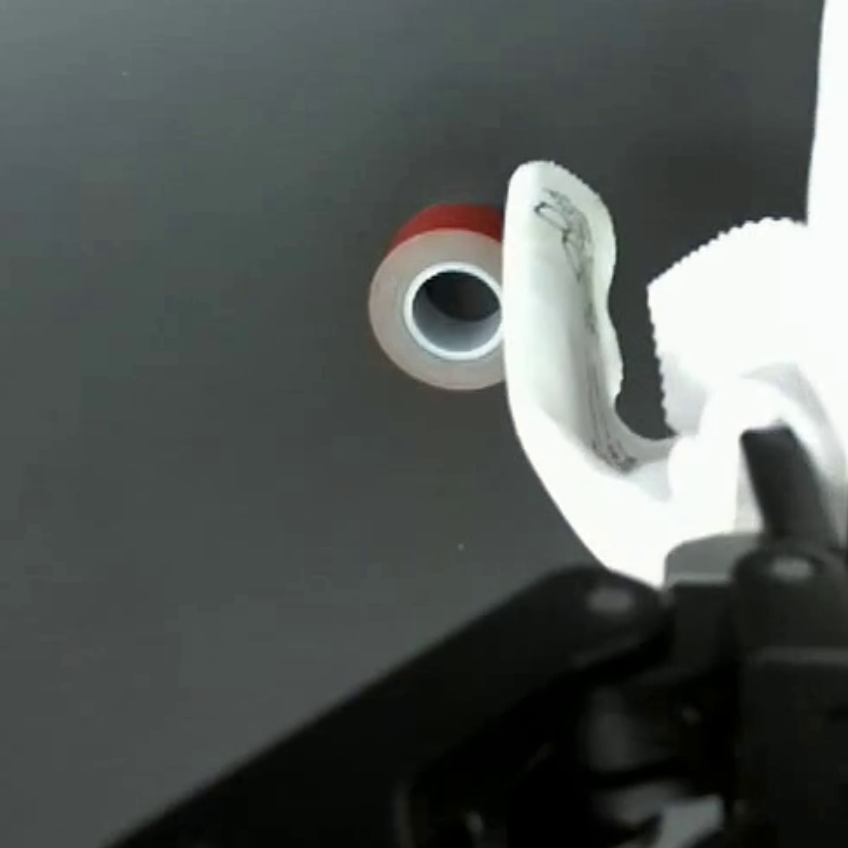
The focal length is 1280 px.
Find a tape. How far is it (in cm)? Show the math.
Location: (432, 292)
Edges: (436, 205), (436, 387)
Apparent size = 387 - 205 = 182 px
Physical size ≈ 5.5 cm
Depth = focal length · physical size / apparent size = 1280 · 5.5 / 182 = 38.7 cm
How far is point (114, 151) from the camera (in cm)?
38.8
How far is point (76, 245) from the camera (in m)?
0.403
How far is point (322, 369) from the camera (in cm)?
41.9
